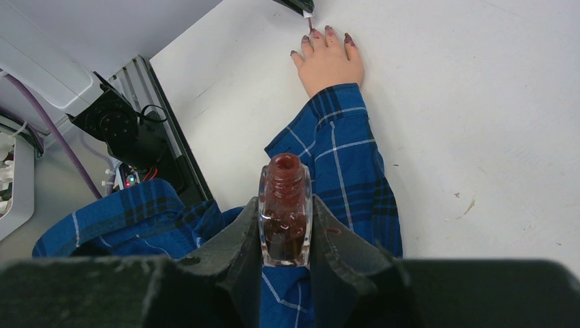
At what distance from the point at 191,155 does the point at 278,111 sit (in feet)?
0.519

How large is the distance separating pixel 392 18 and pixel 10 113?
2.536ft

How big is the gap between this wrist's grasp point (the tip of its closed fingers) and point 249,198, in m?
0.247

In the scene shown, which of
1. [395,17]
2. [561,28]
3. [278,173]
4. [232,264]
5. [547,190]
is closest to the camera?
[232,264]

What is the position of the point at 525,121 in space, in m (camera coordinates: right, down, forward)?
(0.244, -0.046, 0.303)

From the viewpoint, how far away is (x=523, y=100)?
0.312 m

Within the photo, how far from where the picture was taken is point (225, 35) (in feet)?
1.849

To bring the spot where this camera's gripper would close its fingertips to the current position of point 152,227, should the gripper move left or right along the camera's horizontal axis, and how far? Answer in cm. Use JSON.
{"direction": "left", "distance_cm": 11.6}

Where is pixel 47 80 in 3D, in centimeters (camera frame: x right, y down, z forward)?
(-28.3, -9.9, 34.0)

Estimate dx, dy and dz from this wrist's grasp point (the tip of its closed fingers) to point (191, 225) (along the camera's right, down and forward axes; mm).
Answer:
(-80, 31, 93)

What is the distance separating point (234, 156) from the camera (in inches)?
16.91

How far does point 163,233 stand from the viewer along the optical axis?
0.823 feet

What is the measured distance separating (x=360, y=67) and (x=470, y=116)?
0.146m

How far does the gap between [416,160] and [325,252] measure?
11.05 inches

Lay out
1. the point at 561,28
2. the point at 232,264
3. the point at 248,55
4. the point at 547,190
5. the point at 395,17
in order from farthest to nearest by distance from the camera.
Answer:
the point at 248,55 → the point at 395,17 → the point at 561,28 → the point at 547,190 → the point at 232,264

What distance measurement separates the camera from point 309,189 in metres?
0.125

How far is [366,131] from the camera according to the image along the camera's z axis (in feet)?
1.024

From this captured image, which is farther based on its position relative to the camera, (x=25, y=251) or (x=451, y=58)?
(x=25, y=251)

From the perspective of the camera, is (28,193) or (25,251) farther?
(28,193)

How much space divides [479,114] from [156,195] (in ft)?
1.125

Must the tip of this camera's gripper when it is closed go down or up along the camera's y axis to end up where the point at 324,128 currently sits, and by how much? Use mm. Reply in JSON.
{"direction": "up", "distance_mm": 61}

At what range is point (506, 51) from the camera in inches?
13.48

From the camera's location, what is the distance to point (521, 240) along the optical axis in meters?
0.263

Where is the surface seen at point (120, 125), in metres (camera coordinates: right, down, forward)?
(-0.236, -0.057, 0.408)

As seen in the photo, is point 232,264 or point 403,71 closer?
point 232,264

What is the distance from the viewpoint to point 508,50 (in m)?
0.341

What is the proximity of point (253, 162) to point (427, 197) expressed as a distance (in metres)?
0.224
